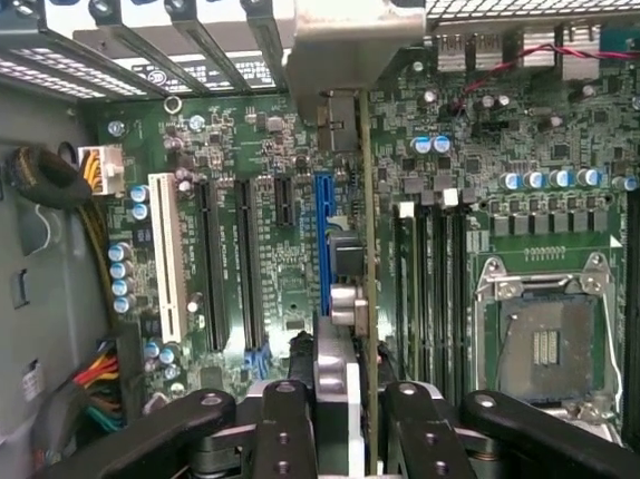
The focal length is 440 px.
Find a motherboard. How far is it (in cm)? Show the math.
Location: (505, 181)
Edge pixels: (108, 215), (626, 232)
Size in pixels = √((626 − 108)² + (232 − 215)²) = 518 px
True size ≈ 27.4 cm
Distance = focal length × true size / size in pixels = 440 × 27.4 / 518 = 23.3 cm
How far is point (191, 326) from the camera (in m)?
0.23
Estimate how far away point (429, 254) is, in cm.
23.0
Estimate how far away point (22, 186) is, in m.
0.16
